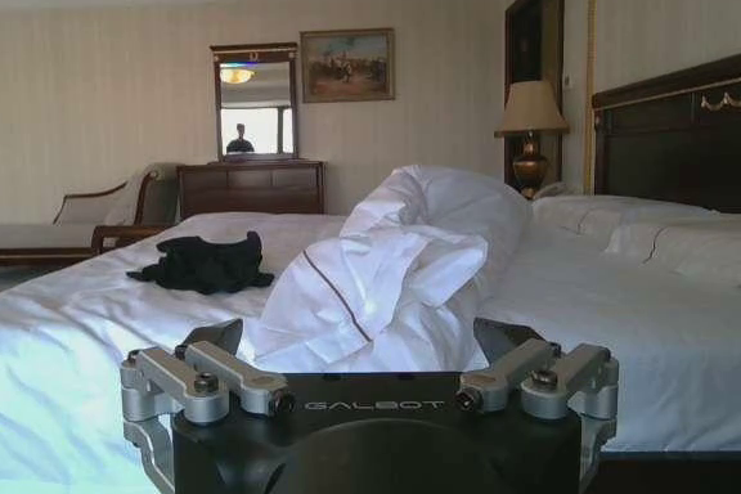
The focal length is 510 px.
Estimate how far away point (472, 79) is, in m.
4.301
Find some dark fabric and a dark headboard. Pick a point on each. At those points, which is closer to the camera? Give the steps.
Dark fabric: at (196, 264), depth ~ 116.4 cm
Dark headboard: at (668, 129), depth ~ 204.5 cm
Compare the depths: 116.4 < 204.5
Closer: dark fabric
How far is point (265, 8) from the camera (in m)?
4.303
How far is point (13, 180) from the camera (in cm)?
453.2
